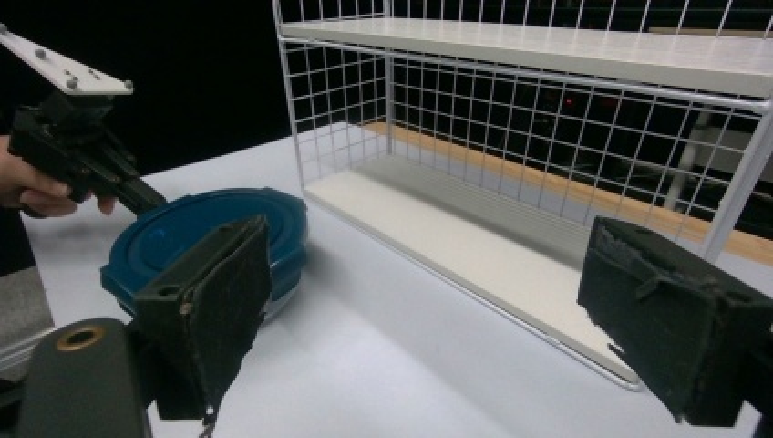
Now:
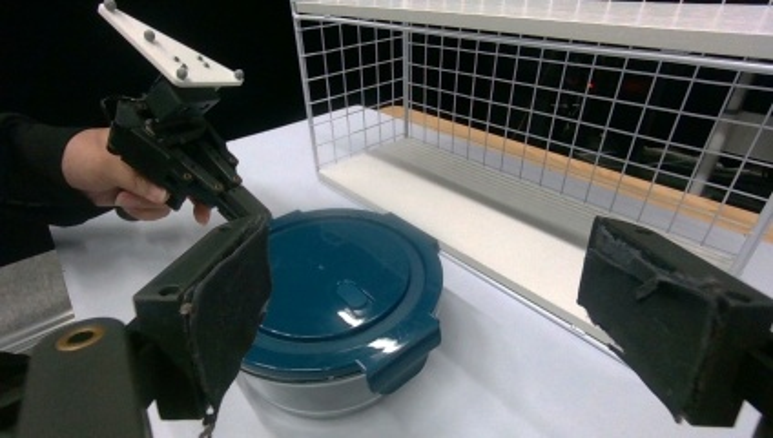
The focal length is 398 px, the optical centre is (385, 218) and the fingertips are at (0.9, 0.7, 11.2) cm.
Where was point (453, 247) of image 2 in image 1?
[432, 260]
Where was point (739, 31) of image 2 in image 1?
[687, 66]
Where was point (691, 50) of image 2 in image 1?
[649, 81]
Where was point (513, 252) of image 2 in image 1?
[491, 265]
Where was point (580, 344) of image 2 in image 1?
[556, 353]
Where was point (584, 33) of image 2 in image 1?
[555, 63]
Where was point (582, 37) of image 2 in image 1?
[552, 67]
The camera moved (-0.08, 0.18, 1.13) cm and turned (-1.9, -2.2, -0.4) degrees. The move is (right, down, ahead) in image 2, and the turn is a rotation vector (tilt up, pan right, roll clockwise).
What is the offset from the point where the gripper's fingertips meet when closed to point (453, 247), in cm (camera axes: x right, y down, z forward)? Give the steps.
Same point in image 1: (432, 260)
Lens distortion: small
Without the rotation = (432, 260) rotated by (1.9, 2.2, 0.4) degrees = (447, 247)
Disparity in x = 447 - 453 = -6 px, too small to triangulate
Estimated depth ≈ 35.2 cm
Right of the camera = (x - centre x) * depth / focal length = (453 - 385) * 35.2 / 398 = 6.0 cm
Down from the camera = (y - centre y) * depth / focal length = (247 - 218) * 35.2 / 398 = 2.6 cm
Offset = (right, down, depth) - fingertips = (6.0, 2.6, 35.2) - (0.9, 0.7, 11.2) = (5.1, 1.9, 24.0) cm
Would the fingertips close on that exact spot? no
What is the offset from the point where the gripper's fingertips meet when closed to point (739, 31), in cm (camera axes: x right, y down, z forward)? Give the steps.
Same point in image 1: (687, 66)
Lens distortion: small, but the point shifts too little to triangulate reliably
Estimated depth ≈ 16.9 cm
Right of the camera = (x - centre x) * depth / focal length = (739 - 385) * 16.9 / 398 = 15.0 cm
Down from the camera = (y - centre y) * depth / focal length = (31 - 218) * 16.9 / 398 = -7.9 cm
Offset = (right, down, depth) - fingertips = (15.0, -7.9, 16.9) - (0.9, 0.7, 11.2) = (14.1, -8.6, 5.7) cm
Would the fingertips close on that exact spot? no
